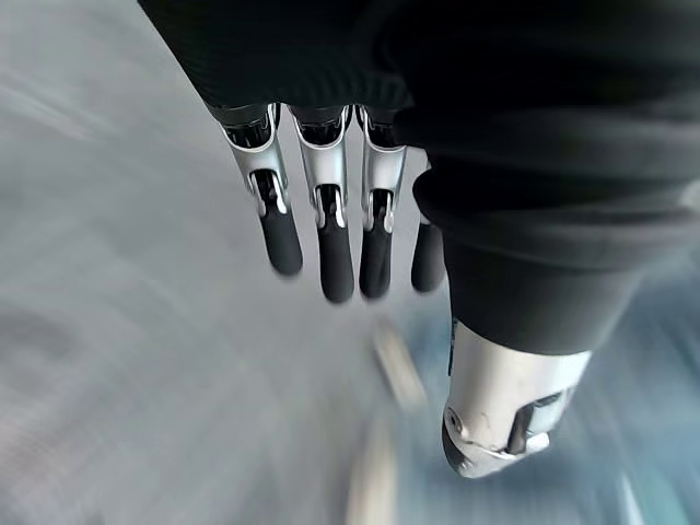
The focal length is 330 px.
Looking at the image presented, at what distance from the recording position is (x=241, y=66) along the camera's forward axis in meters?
0.072

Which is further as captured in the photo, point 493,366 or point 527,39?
point 493,366

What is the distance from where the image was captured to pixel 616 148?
4.8 centimetres

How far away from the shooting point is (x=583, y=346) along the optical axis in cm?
7.1

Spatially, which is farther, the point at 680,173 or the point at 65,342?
the point at 65,342

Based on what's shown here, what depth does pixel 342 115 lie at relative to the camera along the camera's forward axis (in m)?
0.124

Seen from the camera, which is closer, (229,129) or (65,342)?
(229,129)

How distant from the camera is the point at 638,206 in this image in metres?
0.052

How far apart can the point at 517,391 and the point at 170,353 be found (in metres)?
0.642

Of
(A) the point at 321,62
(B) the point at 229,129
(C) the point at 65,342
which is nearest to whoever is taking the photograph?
(A) the point at 321,62

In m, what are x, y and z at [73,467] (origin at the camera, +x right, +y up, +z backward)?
(-0.404, -0.275, -0.465)

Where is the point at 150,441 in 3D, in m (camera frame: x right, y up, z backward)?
(-0.338, -0.272, -0.536)

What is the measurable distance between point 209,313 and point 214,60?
0.640m

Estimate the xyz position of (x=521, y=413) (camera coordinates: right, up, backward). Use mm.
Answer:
(45, -39, -93)

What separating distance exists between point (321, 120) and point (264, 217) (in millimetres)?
44

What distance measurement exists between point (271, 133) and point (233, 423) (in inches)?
25.02

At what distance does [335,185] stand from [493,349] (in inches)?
3.65

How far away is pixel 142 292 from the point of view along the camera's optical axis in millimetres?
594

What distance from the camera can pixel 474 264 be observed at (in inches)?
2.76

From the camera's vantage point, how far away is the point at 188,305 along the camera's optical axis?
627 mm

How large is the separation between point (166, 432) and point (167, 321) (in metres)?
0.188

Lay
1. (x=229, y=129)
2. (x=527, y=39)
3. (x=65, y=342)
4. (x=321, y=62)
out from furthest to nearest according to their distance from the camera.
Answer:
(x=65, y=342) > (x=229, y=129) > (x=321, y=62) > (x=527, y=39)

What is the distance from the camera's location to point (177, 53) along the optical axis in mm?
77
